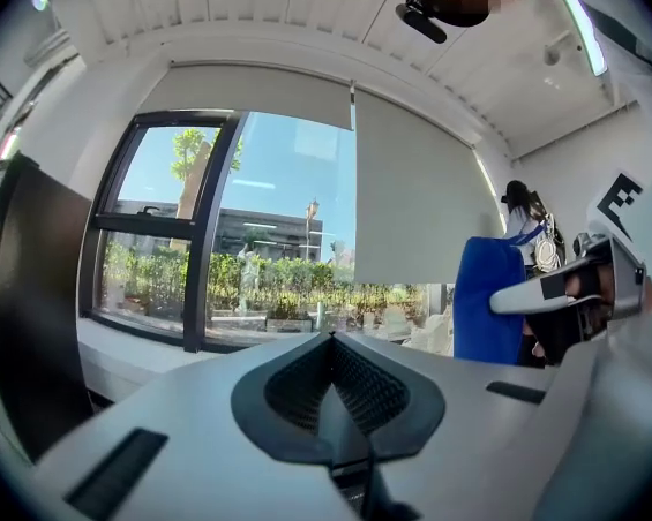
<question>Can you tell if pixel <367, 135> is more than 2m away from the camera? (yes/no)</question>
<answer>no</answer>
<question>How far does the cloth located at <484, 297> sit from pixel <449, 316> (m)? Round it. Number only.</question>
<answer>1.16</answer>
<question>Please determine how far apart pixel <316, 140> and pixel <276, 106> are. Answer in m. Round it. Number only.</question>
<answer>0.38</answer>
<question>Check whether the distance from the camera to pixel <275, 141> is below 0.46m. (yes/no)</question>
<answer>no</answer>
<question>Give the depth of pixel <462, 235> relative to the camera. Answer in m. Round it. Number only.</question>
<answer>1.33</answer>
